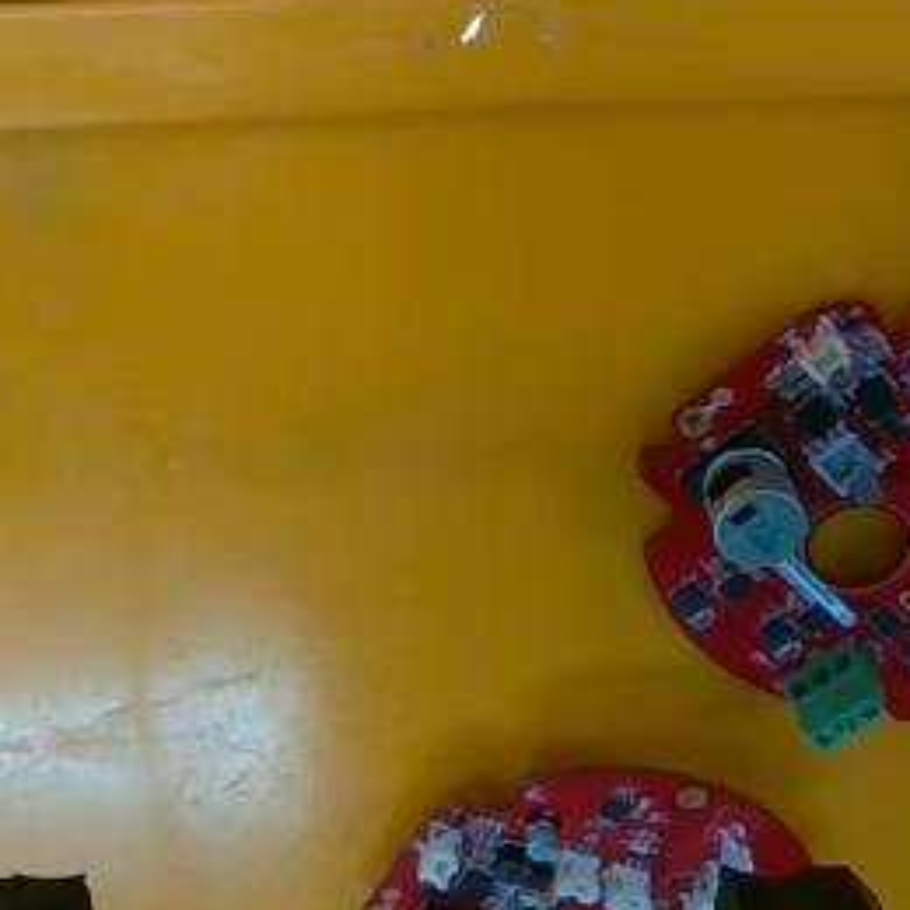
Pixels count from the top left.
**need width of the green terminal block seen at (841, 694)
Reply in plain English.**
From the image, the width of the green terminal block seen at (841, 694) is estimated at 0.017 m.

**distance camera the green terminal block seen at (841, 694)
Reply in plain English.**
The estimated depth of the green terminal block seen at (841, 694) from the camera is 0.263 m.

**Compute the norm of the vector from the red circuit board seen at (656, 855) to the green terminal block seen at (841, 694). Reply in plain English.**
From the red circuit board seen at (656, 855) to the green terminal block seen at (841, 694) it is 0.049 m.

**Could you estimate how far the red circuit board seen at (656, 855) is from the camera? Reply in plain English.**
Measured from the camera, the red circuit board seen at (656, 855) is 0.270 m away.

